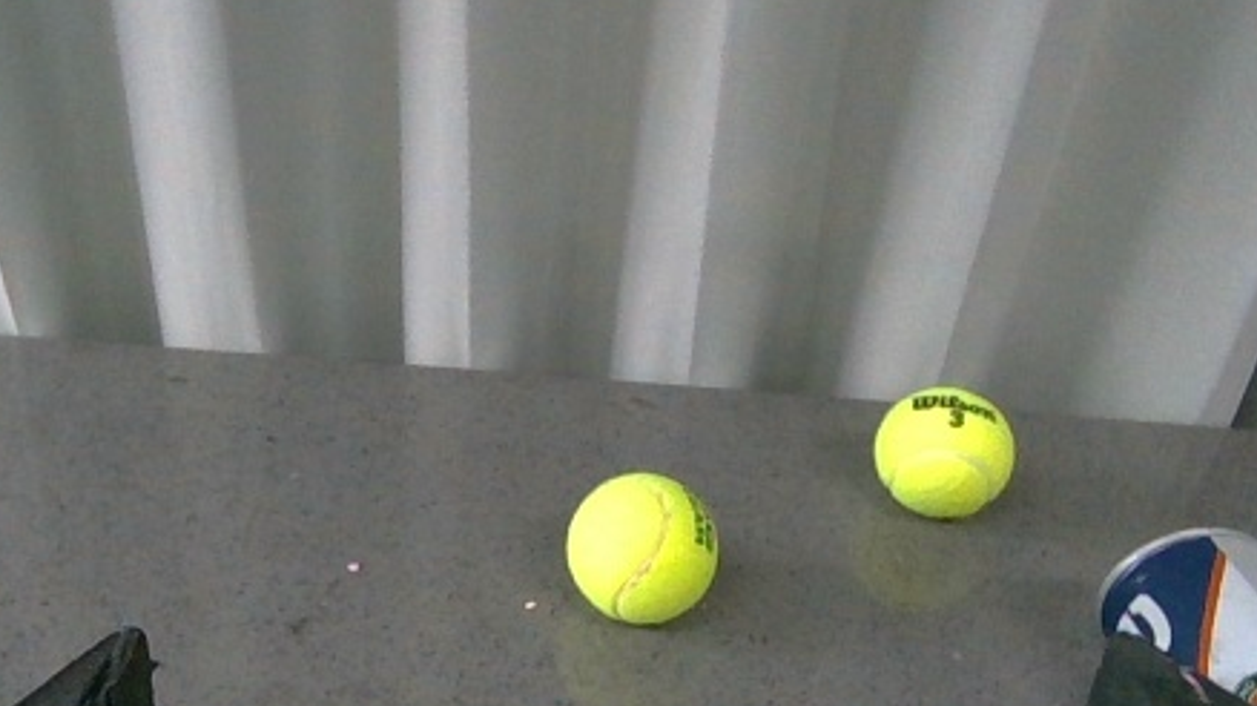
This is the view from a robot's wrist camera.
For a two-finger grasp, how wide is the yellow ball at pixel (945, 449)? Somewhere near 6.8 cm.
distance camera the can The camera is 41.0 cm from the can.
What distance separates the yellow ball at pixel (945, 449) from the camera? I'd say 58.0 cm.
